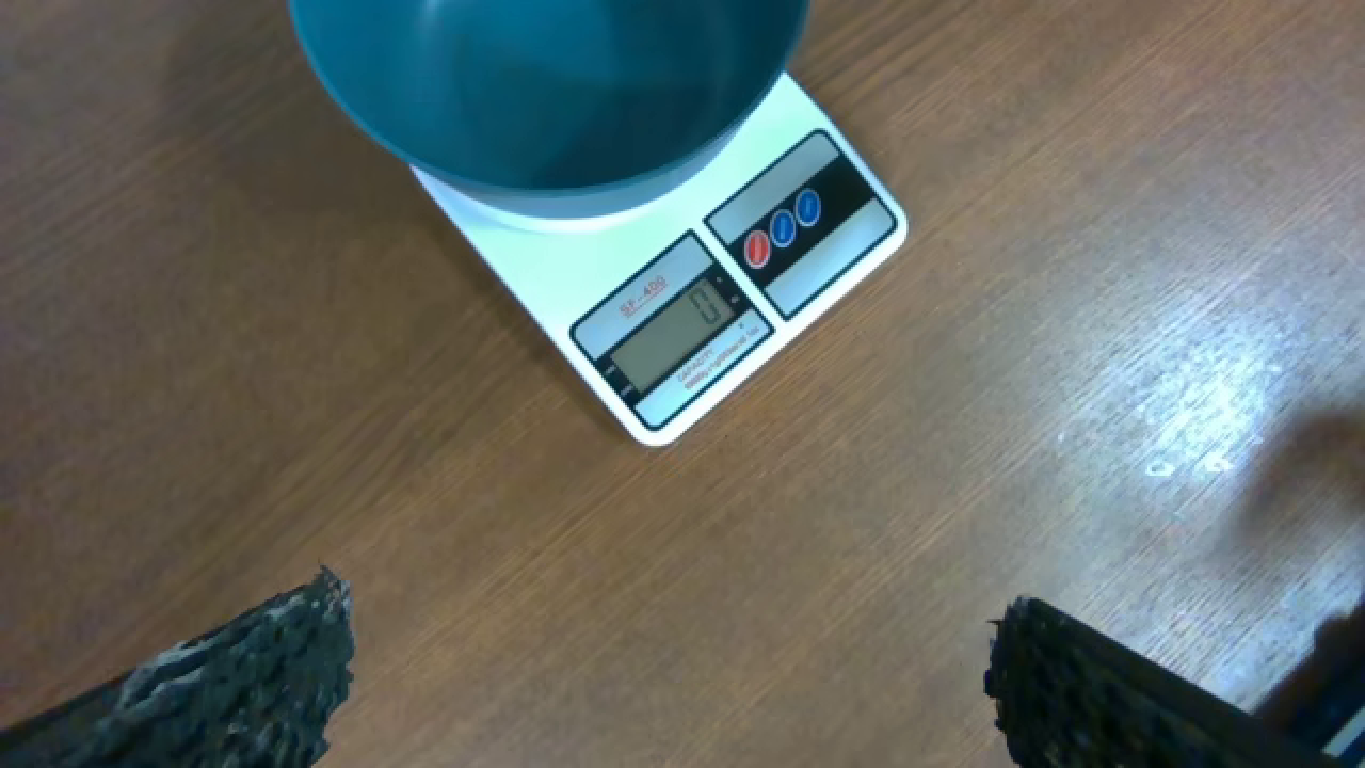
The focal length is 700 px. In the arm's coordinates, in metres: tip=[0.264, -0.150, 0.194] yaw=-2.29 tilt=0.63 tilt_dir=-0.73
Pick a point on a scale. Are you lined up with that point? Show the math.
Scale: at (670, 289)
Spot straight below the gripper: (678, 549)
Error right in the picture ≈ -0.004 m
Error up in the picture ≈ 0.107 m
Picture right, in the arm's axes = (cos(yaw), sin(yaw)) = (cos(-2.29), sin(-2.29)) = (-0.659, -0.752)
Picture up, in the arm's axes = (-sin(yaw), cos(yaw)) = (0.752, -0.659)
Move = error right × picture right + error up × picture up = -0.004 × (-0.659, -0.752) + 0.107 × (0.752, -0.659) = (0.083, -0.068) m
Goal = tip + move = (0.264, -0.150) + (0.083, -0.068) = (0.347, -0.218) m
Distance to move = √(0.083² + (-0.068)²) = 0.107 m
Lined up (within 0.02 m)? 0.107 ≥ 0.02, so no
